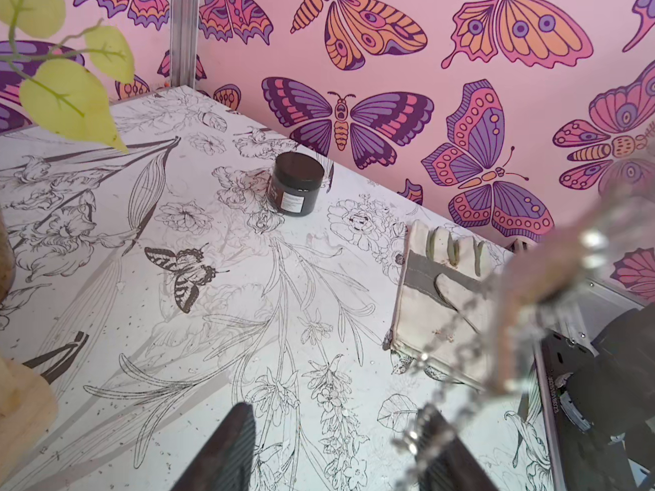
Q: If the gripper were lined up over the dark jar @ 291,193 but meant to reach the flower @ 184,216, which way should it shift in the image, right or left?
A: Left.
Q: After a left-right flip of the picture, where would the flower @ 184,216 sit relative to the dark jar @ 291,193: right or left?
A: Right.
